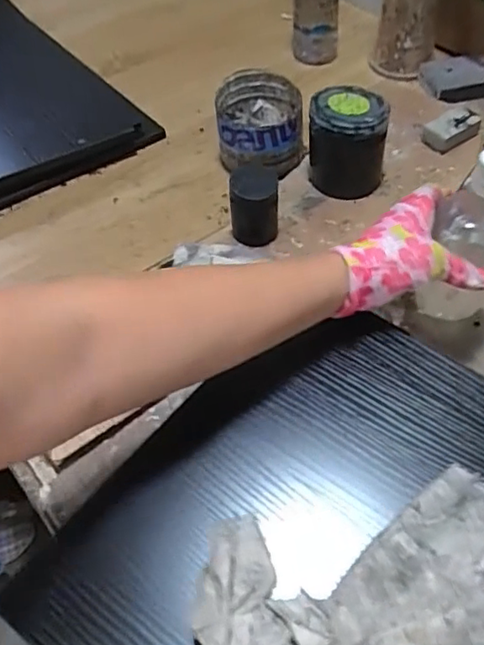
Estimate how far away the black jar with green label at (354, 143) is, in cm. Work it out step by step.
Endpoints: (349, 86), (349, 200)
Physical span ≈ 12.8 cm
Apparent span = 200 - 86 = 114 px
Focal length ≈ 580 px
Depth = focal length · physical span / apparent span = 580 · 12.8 / 114 = 65.1 cm
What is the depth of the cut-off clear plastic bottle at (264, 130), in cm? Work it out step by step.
Endpoints: (278, 73), (278, 177)
Physical span ≈ 12.2 cm
Apparent span = 177 - 73 = 104 px
Depth = focal length · physical span / apparent span = 580 · 12.2 / 104 = 68.0 cm
